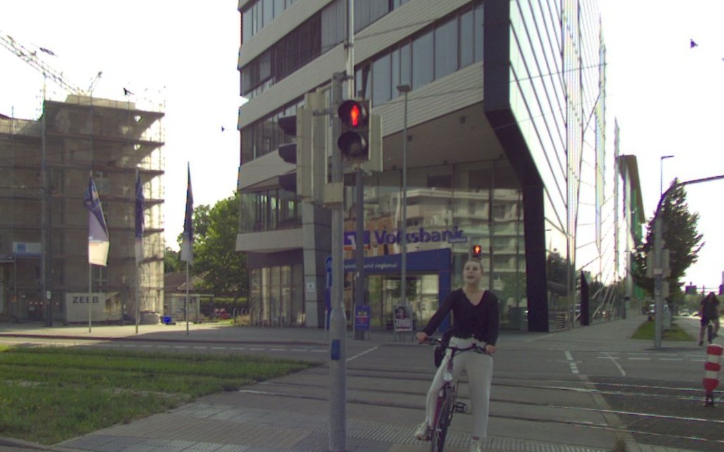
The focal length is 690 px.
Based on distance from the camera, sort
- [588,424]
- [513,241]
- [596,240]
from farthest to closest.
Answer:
[596,240], [513,241], [588,424]

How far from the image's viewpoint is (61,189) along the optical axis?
46.3 metres

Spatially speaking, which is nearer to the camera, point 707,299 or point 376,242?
point 707,299

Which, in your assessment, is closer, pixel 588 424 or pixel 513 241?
pixel 588 424

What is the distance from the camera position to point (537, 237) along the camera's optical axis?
32.2 metres

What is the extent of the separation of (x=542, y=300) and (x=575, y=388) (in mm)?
20484

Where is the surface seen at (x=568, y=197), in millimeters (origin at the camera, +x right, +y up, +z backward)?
(10938, 1401, -40441)

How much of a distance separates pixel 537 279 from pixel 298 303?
15097mm

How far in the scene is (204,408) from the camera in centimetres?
895

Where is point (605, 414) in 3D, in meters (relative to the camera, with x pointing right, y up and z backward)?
(3.03, -2.34, -9.22)

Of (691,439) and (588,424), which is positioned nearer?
(691,439)

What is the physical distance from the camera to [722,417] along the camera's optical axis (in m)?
9.15

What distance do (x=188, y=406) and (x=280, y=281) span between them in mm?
34420

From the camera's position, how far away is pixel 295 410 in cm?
889

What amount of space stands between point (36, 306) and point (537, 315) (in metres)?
28.3

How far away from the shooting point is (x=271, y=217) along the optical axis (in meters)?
41.4

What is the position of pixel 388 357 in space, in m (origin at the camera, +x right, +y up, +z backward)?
(0.74, -3.64, -19.77)

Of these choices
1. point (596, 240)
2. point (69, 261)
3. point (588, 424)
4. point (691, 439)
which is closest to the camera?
point (691, 439)

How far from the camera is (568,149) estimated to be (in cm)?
4134

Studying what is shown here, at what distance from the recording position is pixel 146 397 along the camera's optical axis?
877 cm

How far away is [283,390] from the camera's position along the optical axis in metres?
11.2

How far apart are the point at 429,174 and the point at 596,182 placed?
2553 centimetres

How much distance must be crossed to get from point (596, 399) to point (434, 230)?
84.6 ft
